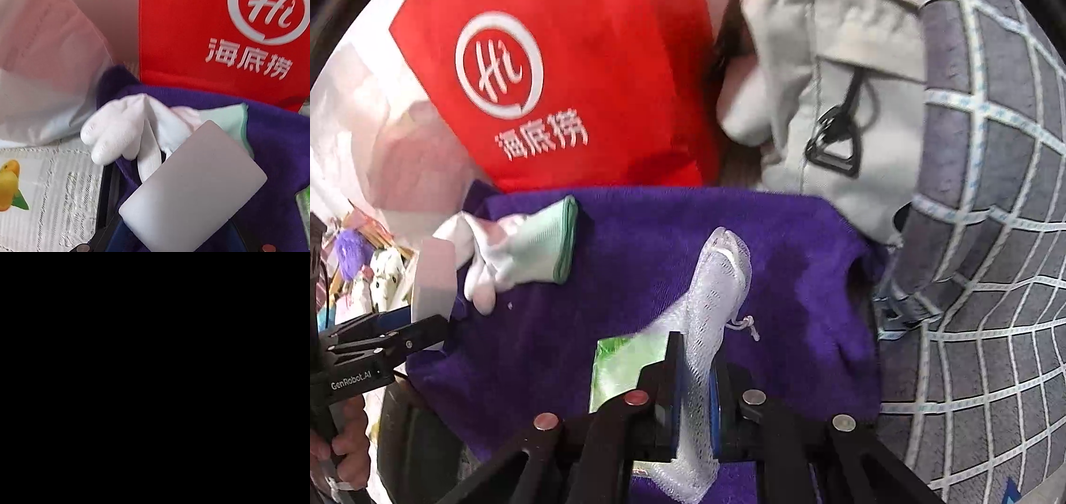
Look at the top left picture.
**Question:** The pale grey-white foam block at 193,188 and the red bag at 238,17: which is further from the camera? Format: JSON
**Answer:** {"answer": "red bag"}

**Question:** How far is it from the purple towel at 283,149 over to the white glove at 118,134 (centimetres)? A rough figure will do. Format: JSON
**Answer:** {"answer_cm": 20}

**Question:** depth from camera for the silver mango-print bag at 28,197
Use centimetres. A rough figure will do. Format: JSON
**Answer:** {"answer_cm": 15}

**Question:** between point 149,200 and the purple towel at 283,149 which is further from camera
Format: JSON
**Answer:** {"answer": "purple towel at 283,149"}

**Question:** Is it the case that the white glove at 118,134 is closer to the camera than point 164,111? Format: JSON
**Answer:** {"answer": true}

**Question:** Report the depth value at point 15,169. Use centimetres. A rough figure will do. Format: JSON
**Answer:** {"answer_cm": 17}

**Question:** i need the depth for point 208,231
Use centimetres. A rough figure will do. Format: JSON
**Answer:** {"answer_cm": 8}

